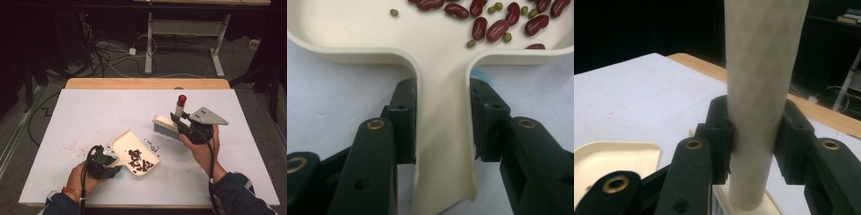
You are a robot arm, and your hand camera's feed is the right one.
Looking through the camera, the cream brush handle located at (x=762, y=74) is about 67 mm away.
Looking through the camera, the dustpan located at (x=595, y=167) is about 271 mm away.
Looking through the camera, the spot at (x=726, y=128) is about 77 mm away.
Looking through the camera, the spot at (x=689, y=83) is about 469 mm away.
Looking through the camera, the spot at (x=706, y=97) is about 423 mm away.
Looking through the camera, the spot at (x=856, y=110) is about 1651 mm away.
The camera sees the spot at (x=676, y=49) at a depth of 1473 mm.
